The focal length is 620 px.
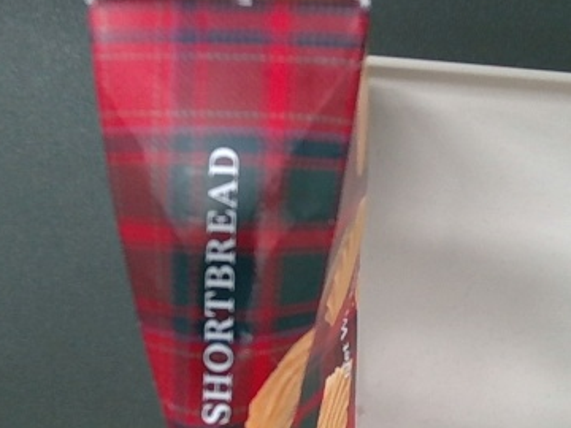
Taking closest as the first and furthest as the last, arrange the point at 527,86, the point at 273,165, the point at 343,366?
the point at 273,165, the point at 343,366, the point at 527,86

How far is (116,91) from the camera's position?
0.280 ft

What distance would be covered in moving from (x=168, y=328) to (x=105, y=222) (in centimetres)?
14.9

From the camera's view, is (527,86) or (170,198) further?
(527,86)

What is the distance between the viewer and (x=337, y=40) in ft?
0.28

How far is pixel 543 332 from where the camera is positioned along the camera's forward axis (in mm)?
228

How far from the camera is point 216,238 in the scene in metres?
0.08

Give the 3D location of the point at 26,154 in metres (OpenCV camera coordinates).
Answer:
(-0.091, -0.020, 0.225)

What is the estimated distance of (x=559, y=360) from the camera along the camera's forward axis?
0.749 ft

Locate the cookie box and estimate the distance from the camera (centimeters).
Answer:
(240, 279), 8.4 centimeters

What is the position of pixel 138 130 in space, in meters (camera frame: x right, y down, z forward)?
(-0.019, -0.011, 0.084)

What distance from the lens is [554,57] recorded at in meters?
0.22

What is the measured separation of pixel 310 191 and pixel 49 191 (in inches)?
6.47

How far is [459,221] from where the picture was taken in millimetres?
224

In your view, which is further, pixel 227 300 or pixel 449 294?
pixel 449 294

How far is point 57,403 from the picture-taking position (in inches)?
9.16

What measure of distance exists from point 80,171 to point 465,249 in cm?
14.2

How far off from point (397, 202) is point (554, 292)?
0.07 metres
